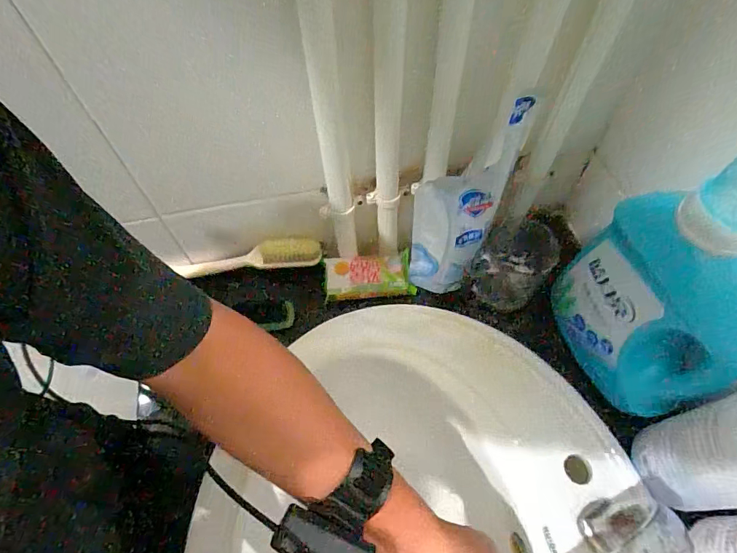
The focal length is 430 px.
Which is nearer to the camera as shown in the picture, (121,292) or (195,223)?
(121,292)

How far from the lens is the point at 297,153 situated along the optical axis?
0.457 m

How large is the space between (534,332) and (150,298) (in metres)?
0.402

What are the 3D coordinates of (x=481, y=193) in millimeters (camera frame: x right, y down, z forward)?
(113, -83, 431)

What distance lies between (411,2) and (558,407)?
1.360ft

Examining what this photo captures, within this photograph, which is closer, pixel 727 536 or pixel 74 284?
pixel 74 284

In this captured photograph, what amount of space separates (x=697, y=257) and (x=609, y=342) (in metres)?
0.132

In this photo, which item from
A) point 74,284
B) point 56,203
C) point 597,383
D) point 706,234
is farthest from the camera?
point 597,383

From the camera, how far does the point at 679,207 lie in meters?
0.343

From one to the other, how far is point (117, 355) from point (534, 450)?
40.9cm

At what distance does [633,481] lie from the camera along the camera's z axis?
1.382ft

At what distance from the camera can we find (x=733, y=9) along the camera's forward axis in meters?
0.393

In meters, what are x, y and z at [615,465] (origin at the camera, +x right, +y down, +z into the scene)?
(0.249, 0.190, 0.431)

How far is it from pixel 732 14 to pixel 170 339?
564 mm

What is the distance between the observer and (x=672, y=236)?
0.355 m

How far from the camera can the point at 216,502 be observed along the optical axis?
0.430 meters

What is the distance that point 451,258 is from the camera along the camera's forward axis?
487mm

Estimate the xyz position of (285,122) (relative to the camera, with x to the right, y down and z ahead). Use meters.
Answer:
(-0.082, -0.152, 0.421)

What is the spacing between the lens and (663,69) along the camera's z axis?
0.443 m

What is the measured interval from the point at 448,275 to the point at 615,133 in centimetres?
25.7

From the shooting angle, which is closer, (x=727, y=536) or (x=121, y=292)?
(x=121, y=292)

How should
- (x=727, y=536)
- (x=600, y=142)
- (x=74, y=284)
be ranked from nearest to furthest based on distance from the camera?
(x=74, y=284) < (x=727, y=536) < (x=600, y=142)

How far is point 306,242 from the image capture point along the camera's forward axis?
0.556m
